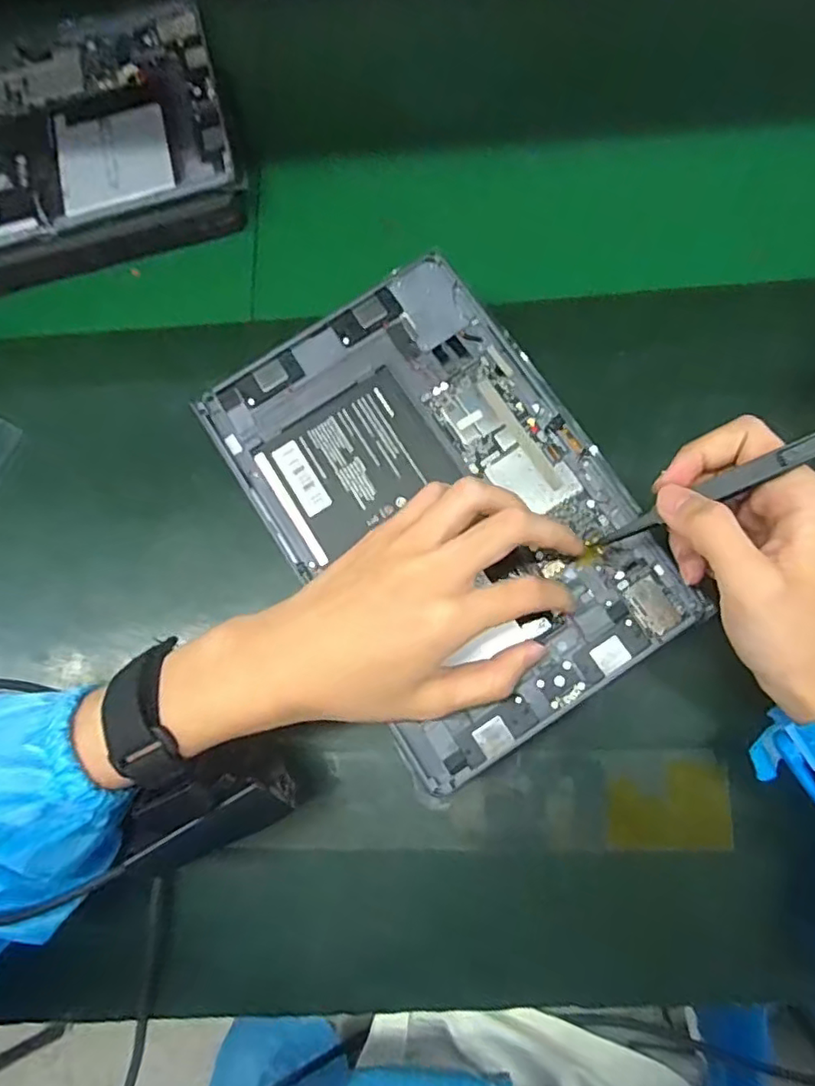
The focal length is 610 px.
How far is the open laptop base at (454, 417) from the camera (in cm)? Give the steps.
Endpoints: (307, 327), (573, 709)
Real size ≈ 25.2 cm
Apparent size = √((573 − 307)² + (709 − 327)²) = 465 px
Distance from the camera = focal length × real size ÷ apparent size = 610 × 25.2 ÷ 465 = 33.1 cm
